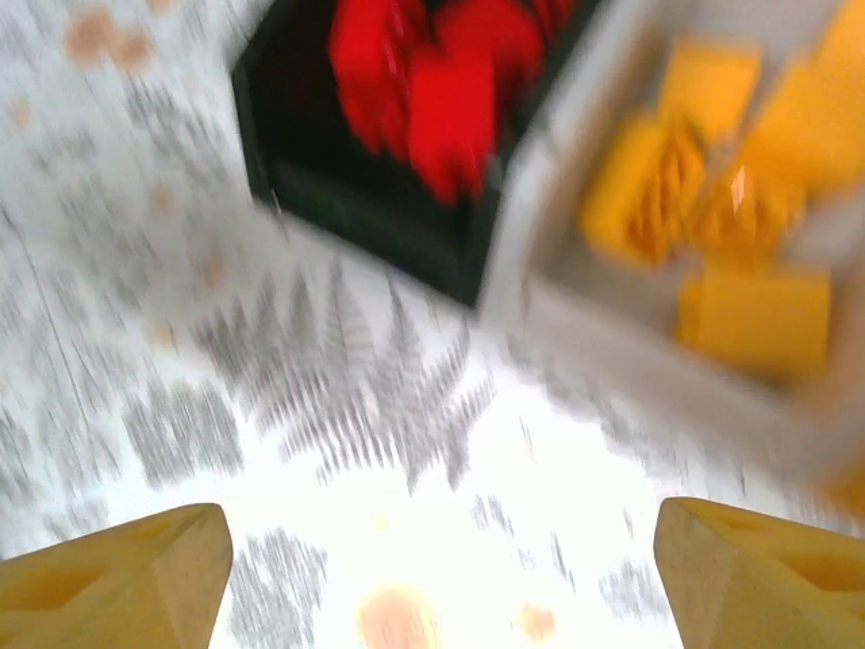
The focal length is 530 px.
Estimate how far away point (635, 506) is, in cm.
20.6
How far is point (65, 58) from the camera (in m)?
0.33
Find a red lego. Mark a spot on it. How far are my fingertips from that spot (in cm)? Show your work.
Where the fingertips would meet: pixel (443, 525), depth ≈ 9.3 cm
Red lego: pixel (452, 111), depth ≈ 19.0 cm
Forward = object depth − fingertip depth = 19.0 − 9.3 = 9.7 cm
Right of the fingertips ≈ 0.4 cm
Down from the fingertips ≈ -11.2 cm
Distance = √(forward² + right² + down²) = √(9.7² + 0.4² + (-11.2)²) = 14.8 cm
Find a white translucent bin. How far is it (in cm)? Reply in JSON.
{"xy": [616, 325], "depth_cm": 17.6}
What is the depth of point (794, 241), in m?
0.20
